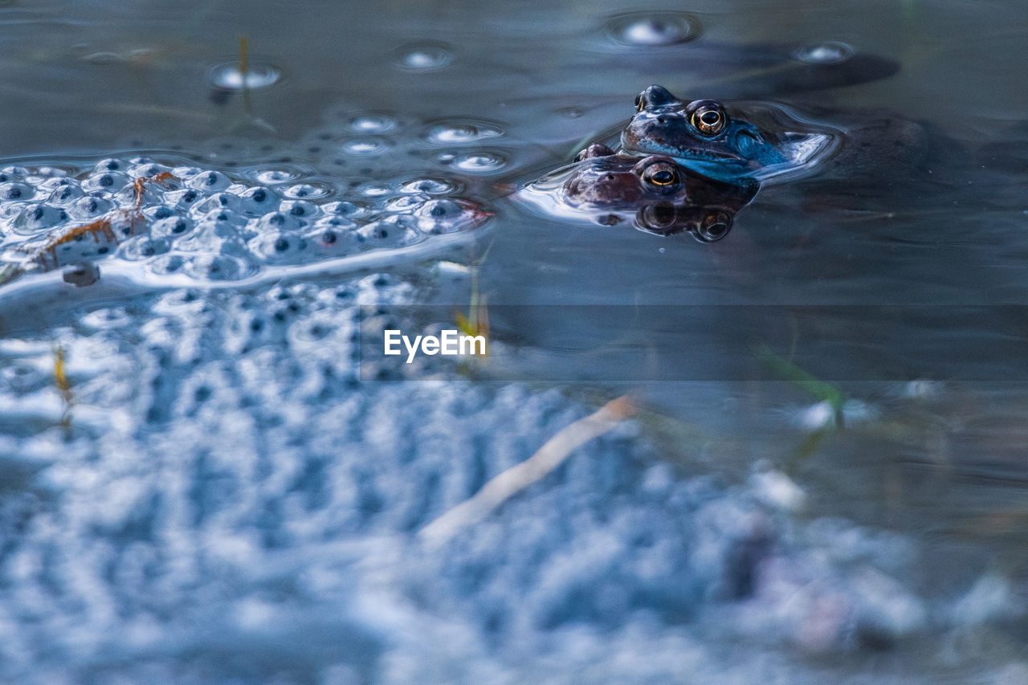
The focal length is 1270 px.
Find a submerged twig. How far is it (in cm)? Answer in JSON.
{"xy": [524, 471], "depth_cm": 18.8}
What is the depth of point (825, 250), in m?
0.23
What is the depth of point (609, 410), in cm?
19.6
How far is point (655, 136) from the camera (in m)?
0.25
